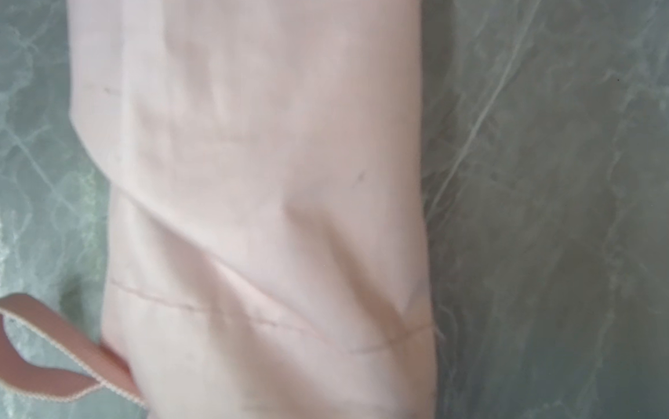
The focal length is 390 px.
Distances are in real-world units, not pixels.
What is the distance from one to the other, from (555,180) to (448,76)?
42 millimetres

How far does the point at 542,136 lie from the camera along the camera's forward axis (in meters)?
0.121

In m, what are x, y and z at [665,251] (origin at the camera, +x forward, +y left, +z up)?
(0.128, -0.096, -0.012)

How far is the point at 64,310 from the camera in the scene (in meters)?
0.088

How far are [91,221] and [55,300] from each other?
0.066 ft

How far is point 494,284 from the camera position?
115mm

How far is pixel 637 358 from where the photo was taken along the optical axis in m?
0.125

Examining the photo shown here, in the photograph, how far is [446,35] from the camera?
116 mm

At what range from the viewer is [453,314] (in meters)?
0.112

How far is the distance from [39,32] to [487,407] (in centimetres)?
15.0

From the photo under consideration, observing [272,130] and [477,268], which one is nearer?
[272,130]

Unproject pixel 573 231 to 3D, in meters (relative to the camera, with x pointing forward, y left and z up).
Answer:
(0.122, -0.068, -0.006)

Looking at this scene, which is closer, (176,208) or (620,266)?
(176,208)

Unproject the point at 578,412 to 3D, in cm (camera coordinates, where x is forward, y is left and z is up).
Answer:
(11.9, -6.9, -5.5)

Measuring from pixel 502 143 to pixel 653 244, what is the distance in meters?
0.054

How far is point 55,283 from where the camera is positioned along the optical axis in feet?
0.289

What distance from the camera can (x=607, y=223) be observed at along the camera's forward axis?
124 mm

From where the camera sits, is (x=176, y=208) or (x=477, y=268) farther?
(x=477, y=268)

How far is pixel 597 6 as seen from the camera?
12.7 cm

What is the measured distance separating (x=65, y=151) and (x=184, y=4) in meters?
0.058

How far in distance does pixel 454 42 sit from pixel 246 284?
0.092 meters
